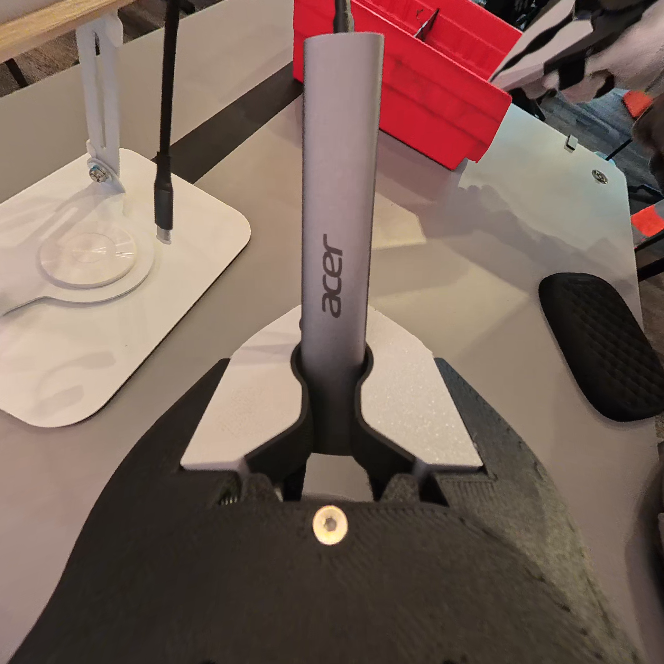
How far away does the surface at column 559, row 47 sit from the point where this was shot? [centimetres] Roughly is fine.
29
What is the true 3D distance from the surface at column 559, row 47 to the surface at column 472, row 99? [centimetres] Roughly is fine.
8
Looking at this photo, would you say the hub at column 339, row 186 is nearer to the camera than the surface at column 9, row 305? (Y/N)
Y
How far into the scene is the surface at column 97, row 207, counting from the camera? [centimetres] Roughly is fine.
24
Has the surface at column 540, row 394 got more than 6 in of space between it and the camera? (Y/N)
Y
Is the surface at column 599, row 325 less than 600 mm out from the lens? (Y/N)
Y
